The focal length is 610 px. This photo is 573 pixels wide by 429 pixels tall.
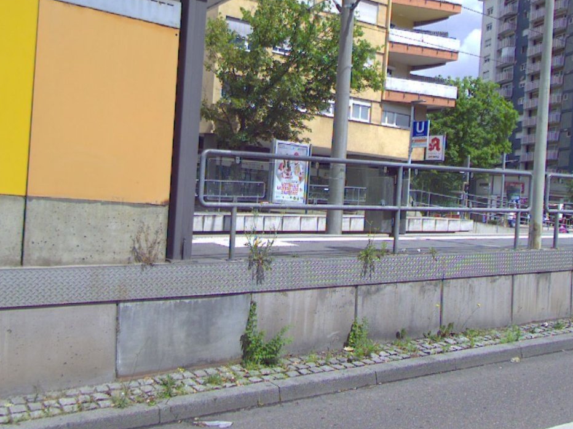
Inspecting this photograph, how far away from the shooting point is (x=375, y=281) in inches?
238

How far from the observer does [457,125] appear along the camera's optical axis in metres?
45.5

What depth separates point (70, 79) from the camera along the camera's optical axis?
4199 millimetres

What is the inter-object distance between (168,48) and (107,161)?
100 centimetres

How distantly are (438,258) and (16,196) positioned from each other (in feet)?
14.2

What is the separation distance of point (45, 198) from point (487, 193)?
77.3 meters

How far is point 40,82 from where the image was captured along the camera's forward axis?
4104mm

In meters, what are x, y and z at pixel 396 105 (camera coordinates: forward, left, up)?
(37.44, -6.57, 6.37)

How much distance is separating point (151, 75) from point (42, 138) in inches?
38.0

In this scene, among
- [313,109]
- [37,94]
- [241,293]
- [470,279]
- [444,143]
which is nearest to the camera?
[37,94]

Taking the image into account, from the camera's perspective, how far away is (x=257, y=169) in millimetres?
37210

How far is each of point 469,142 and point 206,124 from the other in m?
23.1

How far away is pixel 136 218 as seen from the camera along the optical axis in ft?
14.9

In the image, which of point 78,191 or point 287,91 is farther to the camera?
point 287,91

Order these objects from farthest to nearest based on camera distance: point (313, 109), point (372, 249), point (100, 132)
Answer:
point (313, 109)
point (372, 249)
point (100, 132)

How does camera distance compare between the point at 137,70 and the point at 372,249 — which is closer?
the point at 137,70

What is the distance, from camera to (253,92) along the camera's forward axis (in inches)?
1061

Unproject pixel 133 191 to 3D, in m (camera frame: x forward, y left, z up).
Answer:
(4.55, 1.18, 0.17)

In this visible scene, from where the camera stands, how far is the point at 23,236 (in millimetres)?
4080

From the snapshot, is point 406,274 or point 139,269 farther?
point 406,274

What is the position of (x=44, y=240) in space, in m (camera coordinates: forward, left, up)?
(4.15, 1.72, -0.18)

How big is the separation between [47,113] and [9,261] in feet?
3.37

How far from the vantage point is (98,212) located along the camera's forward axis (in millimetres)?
4378
